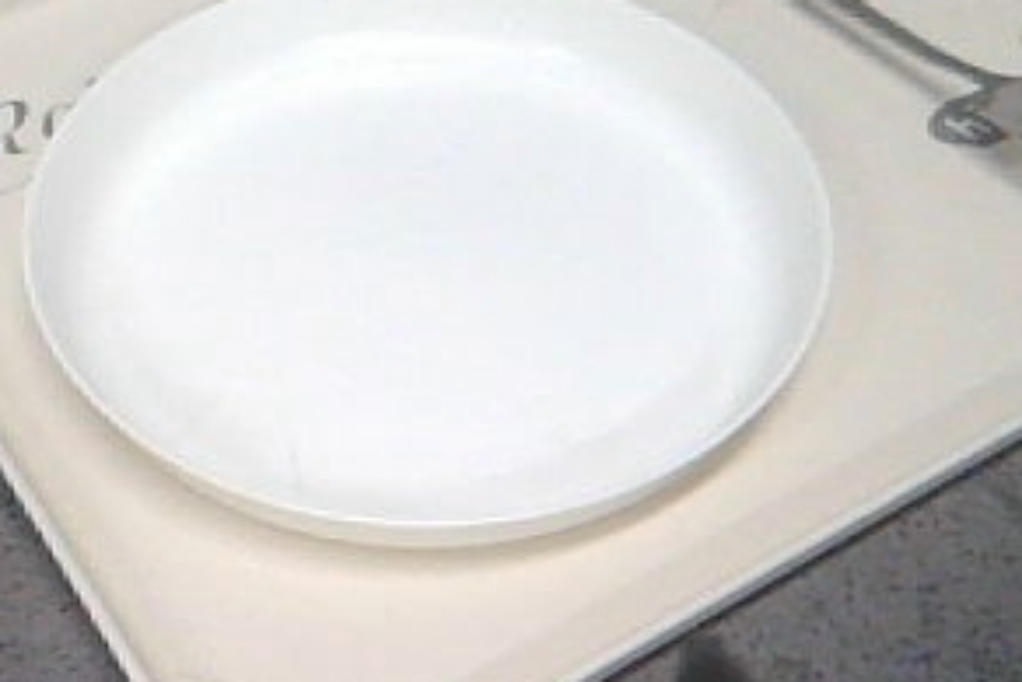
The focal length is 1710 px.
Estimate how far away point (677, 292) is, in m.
0.394
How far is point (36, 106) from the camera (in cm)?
44.6
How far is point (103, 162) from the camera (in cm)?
41.6
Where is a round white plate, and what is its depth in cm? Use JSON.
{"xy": [425, 253], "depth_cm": 40.5}
